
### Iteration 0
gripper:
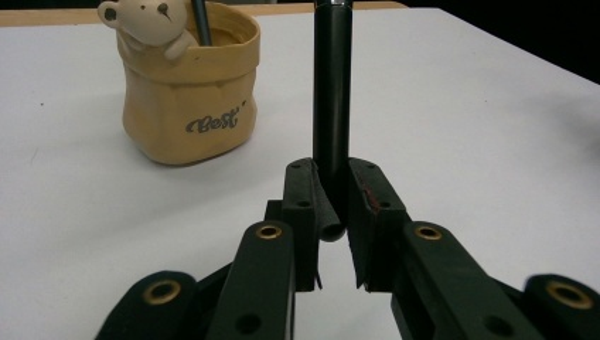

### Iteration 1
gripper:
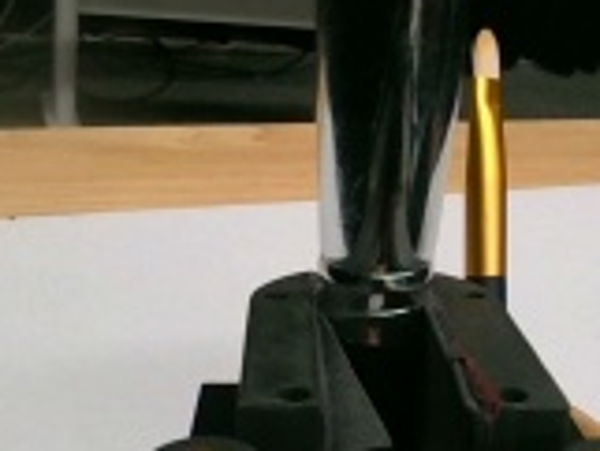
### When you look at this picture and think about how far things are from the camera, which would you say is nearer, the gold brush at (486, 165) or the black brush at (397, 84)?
The black brush

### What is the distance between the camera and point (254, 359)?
Approximately 8.5 centimeters

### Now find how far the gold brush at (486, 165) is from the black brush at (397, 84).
Approximately 5.1 centimeters

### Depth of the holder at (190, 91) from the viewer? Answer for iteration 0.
Approximately 16.3 centimeters

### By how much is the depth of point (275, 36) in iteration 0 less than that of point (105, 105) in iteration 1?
142.6 centimeters

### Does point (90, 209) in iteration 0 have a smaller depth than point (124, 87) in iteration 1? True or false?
True

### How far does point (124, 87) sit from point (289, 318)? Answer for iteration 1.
Approximately 186.5 centimeters

